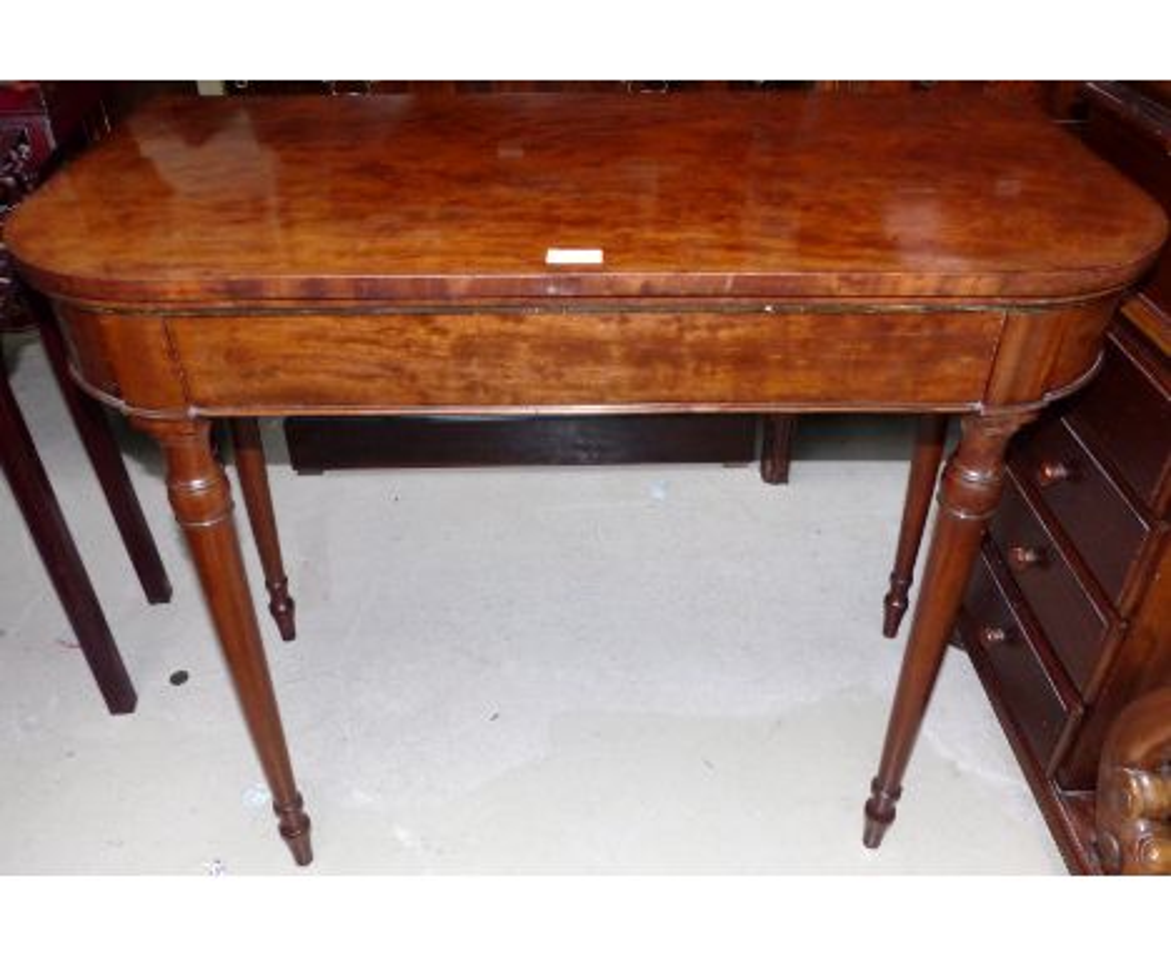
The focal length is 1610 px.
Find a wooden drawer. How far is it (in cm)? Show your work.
Pixel: (1049, 586)
Edges: (1007, 479), (1092, 676)
Size in pixels = √((1092 − 1007)² + (676 − 479)²) = 215 px
True size ≈ 25.5 cm
Depth = focal length × true size ÷ size in pixels = 1610 × 25.5 ÷ 215 = 191.0 cm
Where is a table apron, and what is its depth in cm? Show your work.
Pixel: (586, 356)
Edges: (173, 356), (992, 356)
Size in pixels = 992 − 173 = 819 px
True size ≈ 77.6 cm
Depth = focal length × true size ÷ size in pixels = 1610 × 77.6 ÷ 819 = 152.5 cm
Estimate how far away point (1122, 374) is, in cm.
173.5
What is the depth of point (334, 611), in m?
2.313
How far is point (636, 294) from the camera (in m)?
1.470
